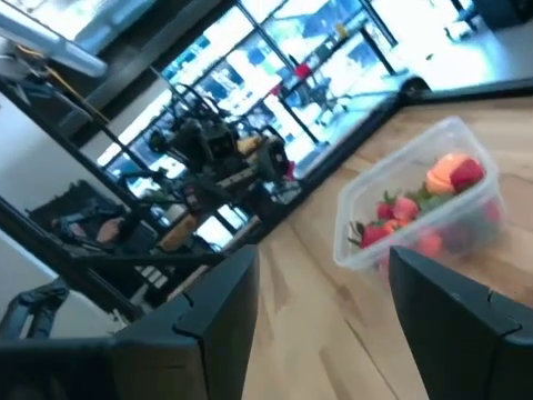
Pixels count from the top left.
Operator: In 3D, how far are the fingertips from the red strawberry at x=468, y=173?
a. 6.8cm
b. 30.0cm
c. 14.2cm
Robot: b.
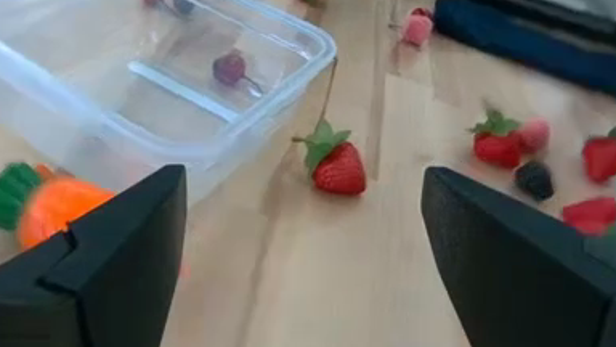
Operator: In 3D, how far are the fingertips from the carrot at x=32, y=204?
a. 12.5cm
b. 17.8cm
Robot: b.
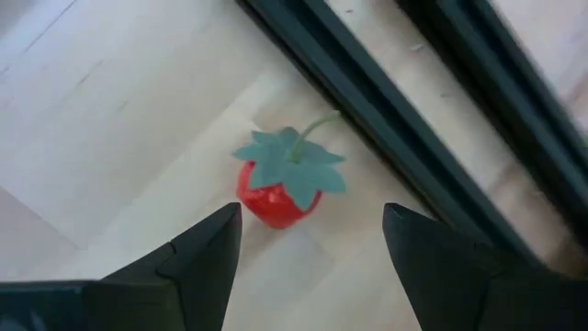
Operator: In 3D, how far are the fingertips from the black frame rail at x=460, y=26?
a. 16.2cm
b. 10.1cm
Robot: b.
